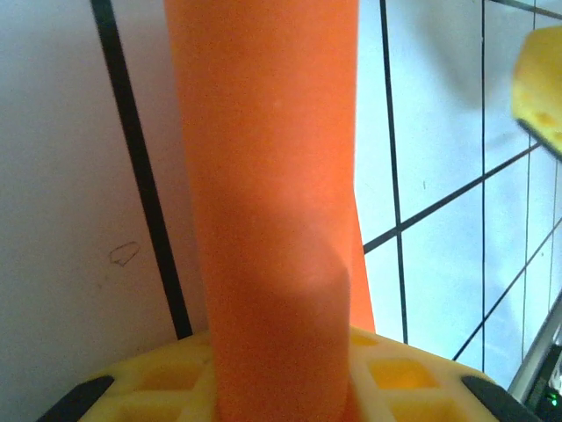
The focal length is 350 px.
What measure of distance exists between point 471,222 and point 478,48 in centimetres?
9.7

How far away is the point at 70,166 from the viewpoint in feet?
0.21

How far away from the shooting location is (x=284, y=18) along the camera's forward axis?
0.04m

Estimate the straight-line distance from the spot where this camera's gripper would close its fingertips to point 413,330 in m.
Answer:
0.10

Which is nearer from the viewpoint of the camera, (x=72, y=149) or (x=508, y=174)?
(x=72, y=149)

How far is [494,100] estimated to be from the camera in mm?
211

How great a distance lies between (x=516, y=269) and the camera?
280mm

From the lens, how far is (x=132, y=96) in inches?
2.82

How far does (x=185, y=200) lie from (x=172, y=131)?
0.052 feet

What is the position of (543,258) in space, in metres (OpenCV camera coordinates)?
(0.264, 0.046, 0.343)

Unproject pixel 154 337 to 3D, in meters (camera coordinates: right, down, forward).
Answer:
(-0.029, 0.029, 0.080)

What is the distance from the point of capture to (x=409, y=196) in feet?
0.50

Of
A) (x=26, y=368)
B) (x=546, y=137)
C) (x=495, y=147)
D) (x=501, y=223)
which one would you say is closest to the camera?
(x=26, y=368)

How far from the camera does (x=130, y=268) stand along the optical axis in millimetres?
75

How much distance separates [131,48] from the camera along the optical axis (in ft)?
0.23

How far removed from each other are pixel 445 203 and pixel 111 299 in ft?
0.53

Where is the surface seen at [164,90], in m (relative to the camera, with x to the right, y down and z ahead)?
(-0.025, -0.027, 0.076)

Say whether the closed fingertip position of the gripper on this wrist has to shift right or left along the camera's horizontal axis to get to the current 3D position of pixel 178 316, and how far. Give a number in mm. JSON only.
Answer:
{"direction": "left", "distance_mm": 26}

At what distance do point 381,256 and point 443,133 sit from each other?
74 mm

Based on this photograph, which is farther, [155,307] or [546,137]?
[546,137]

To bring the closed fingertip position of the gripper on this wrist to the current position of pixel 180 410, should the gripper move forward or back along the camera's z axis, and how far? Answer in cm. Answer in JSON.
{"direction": "back", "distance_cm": 3.5}

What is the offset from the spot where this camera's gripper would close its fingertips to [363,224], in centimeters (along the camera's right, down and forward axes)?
(3.0, -3.0, 3.7)

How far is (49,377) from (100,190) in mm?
37

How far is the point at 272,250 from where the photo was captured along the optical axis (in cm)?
4.2

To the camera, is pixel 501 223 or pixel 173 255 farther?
pixel 501 223

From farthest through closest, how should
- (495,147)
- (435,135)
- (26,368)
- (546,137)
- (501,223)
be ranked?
(501,223)
(495,147)
(435,135)
(546,137)
(26,368)

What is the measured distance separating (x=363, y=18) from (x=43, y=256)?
119 mm
